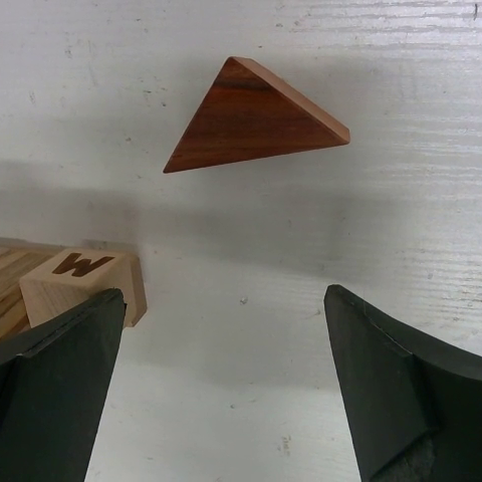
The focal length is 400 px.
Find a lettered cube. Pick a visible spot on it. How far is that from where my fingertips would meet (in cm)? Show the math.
Where the fingertips would meet: pixel (224, 295), depth ≈ 14.9 cm
Lettered cube: pixel (80, 282), depth ≈ 14.2 cm
Forward = object depth − fingertip depth = 14.2 − 14.9 = -0.7 cm
Right of the fingertips ≈ -5.1 cm
Down from the fingertips ≈ -0.5 cm
Straight-line distance = √(forward² + right² + down²) = √((-0.7)² + (-5.1)² + (-0.5)²) = 5.2 cm
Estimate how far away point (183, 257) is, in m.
0.173
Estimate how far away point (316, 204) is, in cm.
14.9
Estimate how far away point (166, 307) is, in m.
0.187
